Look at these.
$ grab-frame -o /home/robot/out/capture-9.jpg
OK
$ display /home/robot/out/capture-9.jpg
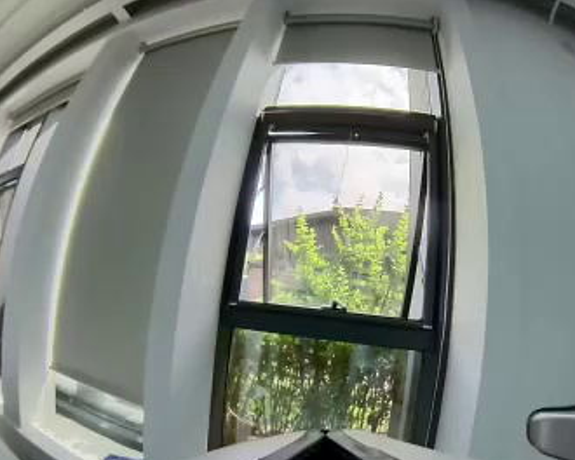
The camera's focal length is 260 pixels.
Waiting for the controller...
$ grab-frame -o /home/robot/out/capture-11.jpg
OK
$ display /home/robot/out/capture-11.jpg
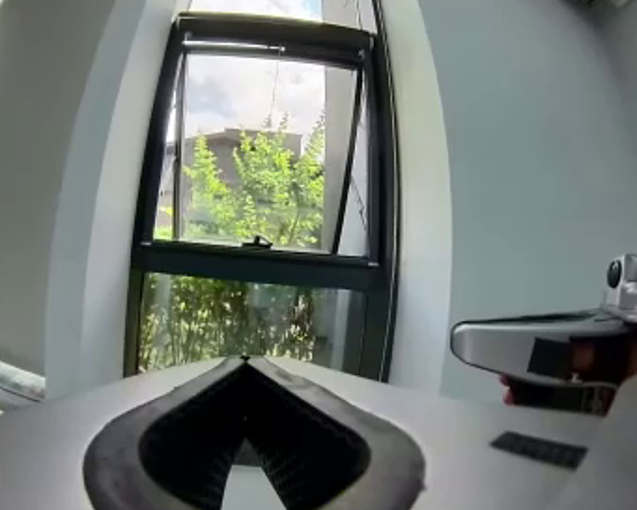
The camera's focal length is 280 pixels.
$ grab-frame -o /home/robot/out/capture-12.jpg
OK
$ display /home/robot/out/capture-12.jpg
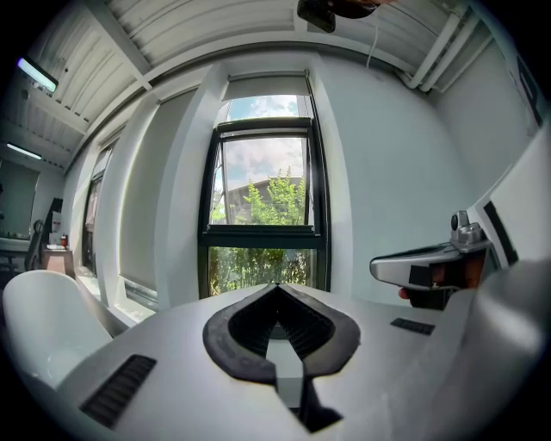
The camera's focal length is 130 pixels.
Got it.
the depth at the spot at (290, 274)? 84 centimeters
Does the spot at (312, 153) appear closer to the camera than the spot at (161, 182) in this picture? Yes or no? No
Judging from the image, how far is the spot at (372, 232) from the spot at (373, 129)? 52 centimeters
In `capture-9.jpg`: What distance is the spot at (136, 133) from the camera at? 120 centimeters
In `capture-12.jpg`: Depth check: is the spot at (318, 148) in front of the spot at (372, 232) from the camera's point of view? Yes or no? No
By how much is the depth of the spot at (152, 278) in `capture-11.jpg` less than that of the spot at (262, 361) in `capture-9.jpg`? 14 centimeters
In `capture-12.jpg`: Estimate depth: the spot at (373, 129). 49 centimeters
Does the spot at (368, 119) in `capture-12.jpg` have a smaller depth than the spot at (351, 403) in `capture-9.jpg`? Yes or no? Yes
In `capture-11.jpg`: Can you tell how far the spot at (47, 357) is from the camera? 40 centimeters
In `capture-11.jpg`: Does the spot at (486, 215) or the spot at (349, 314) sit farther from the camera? The spot at (349, 314)
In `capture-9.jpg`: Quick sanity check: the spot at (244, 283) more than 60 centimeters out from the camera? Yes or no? Yes
